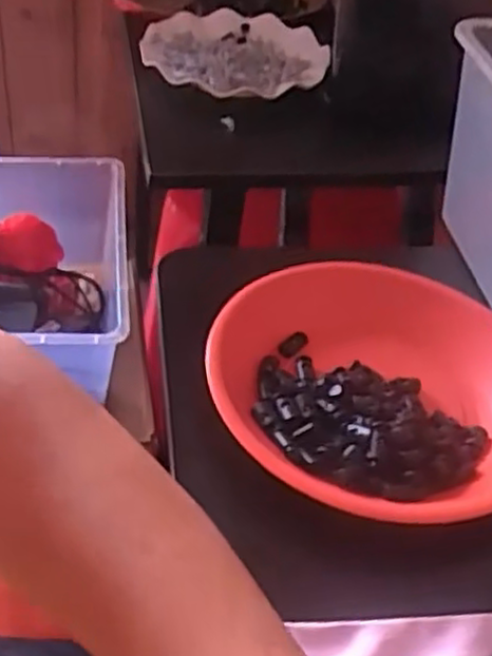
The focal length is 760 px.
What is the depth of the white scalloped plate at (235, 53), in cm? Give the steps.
Edge pixels: (139, 50), (331, 55)
True size: about 19.2 cm
Size in the image = sqrt((331 - 139)^2 + (55 - 50)^2) = 192 px
Distance from the camera = focal length * true size / size in the image = 760 * 19.2 / 192 = 76.0 cm
